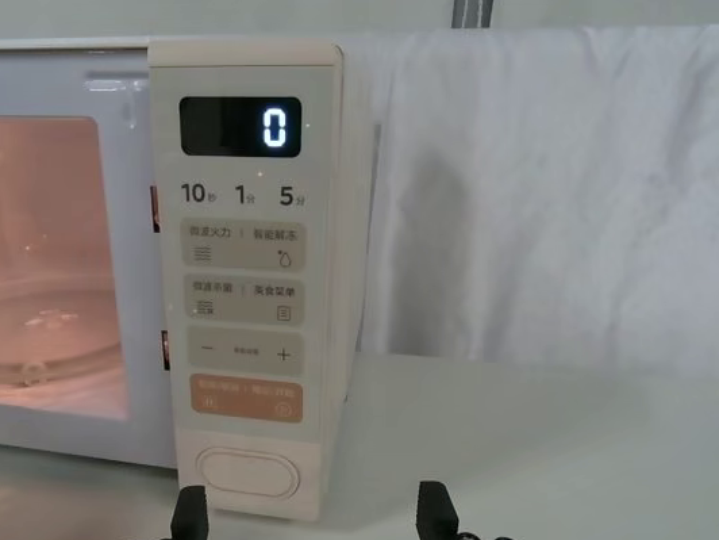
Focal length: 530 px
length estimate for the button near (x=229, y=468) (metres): 0.058
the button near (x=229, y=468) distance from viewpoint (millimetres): 292
